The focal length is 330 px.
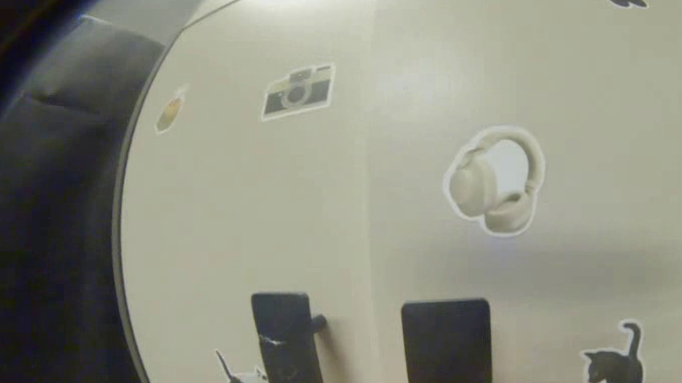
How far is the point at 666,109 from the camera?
0.119 meters

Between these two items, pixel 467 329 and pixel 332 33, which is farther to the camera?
pixel 332 33

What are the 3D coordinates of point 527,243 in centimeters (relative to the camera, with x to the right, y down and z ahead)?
(9.3, 2.7, 14.0)

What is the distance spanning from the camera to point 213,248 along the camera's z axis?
24.8cm

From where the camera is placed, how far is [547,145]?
148 millimetres

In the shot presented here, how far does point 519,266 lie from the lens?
0.139 metres

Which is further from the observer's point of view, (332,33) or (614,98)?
(332,33)

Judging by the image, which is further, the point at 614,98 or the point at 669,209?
the point at 614,98

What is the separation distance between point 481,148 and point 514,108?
0.035 m

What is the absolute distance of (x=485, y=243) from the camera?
0.149m

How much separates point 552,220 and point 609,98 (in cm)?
9.8

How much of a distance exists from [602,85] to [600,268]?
128 mm

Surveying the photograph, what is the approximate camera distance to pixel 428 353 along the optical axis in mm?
103

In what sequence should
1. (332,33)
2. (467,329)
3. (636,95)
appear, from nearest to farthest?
(467,329) → (636,95) → (332,33)

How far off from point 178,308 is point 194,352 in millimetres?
46

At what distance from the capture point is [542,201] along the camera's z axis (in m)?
0.142

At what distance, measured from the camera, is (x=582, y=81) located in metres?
0.147

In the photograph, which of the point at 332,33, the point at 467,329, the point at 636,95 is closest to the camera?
the point at 467,329

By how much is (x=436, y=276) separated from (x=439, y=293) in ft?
0.034

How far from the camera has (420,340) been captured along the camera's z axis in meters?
0.105

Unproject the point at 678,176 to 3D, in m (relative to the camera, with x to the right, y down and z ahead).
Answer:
(0.181, -0.026, 0.109)

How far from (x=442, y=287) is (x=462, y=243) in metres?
0.029

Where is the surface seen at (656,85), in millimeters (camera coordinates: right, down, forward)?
(181, -98, 125)
